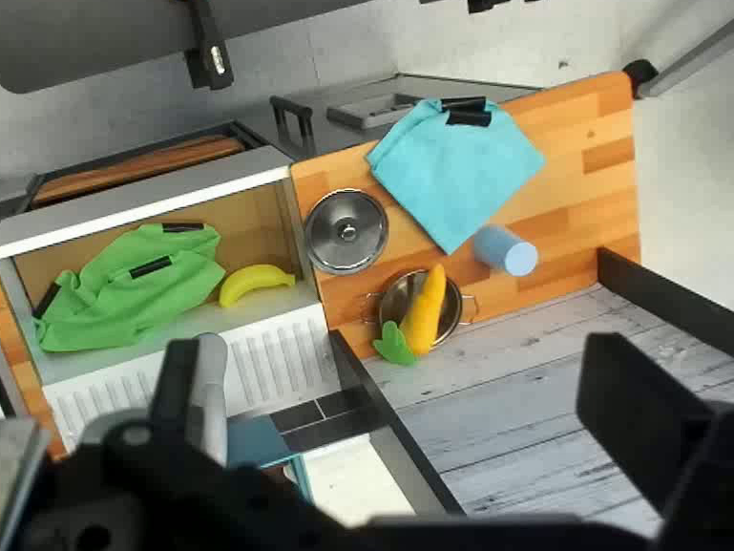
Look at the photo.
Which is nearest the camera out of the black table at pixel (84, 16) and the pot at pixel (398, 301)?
Looking at the black table at pixel (84, 16) and the pot at pixel (398, 301), what sits nearer the lens is the black table.

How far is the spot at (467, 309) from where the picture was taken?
The spot at (467, 309) has a depth from the camera of 82.6 centimeters.

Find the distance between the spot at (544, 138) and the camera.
From where the picture was taken, the spot at (544, 138) is about 79.8 centimeters away.

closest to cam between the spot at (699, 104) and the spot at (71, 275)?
When the spot at (699, 104) and the spot at (71, 275) are compared by distance to the camera, the closer is the spot at (71, 275).

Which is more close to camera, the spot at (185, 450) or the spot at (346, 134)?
Of the spot at (185, 450) and the spot at (346, 134), the one in front from the camera's view is the spot at (185, 450).

